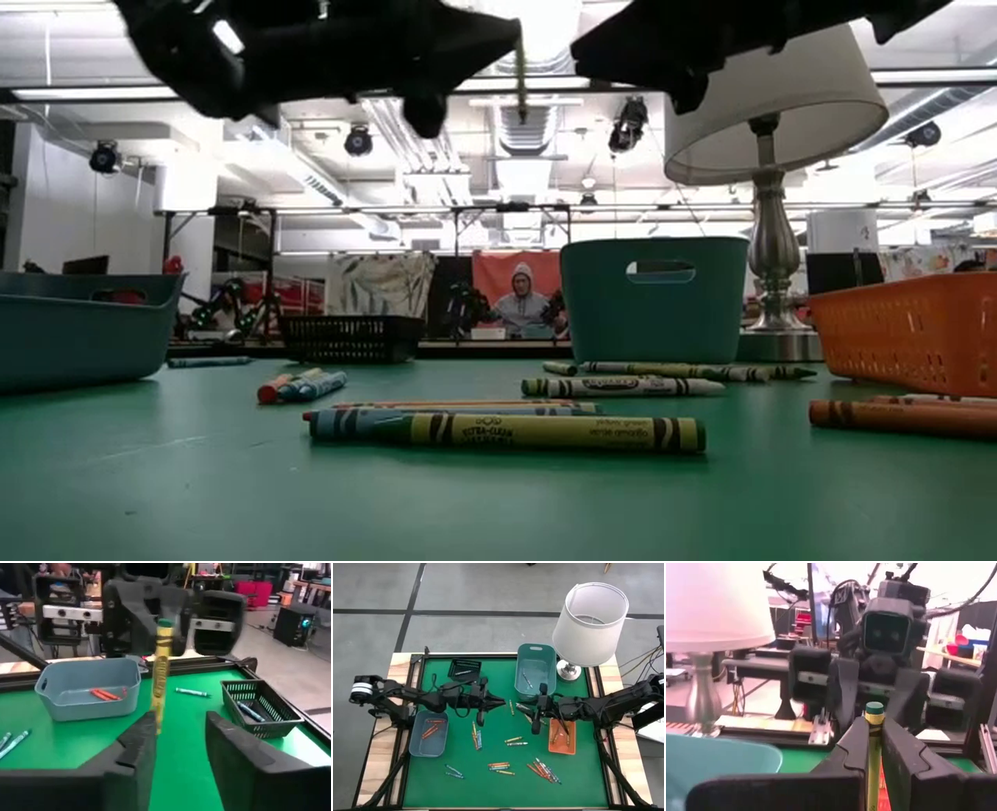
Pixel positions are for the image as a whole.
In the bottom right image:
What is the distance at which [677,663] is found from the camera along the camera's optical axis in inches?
169.94

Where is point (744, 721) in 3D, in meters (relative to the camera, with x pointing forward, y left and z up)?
(0.692, 0.255, -0.104)

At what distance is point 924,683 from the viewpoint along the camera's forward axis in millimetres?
189

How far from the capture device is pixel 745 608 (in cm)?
35.8

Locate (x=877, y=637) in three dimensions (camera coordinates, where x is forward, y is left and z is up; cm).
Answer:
(21.8, -4.6, 4.9)

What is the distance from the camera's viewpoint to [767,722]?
2.313 ft

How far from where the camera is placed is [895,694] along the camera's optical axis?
7.19 inches

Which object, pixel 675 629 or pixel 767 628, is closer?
pixel 675 629

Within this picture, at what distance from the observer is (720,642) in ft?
1.091

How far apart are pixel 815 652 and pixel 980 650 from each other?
231.0 cm

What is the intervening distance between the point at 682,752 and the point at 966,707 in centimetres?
41.6

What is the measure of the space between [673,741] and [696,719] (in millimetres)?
69

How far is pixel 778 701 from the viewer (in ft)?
10.731

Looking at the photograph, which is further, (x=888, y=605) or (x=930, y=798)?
(x=888, y=605)

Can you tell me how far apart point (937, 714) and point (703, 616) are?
1.061 feet

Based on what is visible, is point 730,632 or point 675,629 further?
point 730,632

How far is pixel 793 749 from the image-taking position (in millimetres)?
577

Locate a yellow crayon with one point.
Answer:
(873,744)
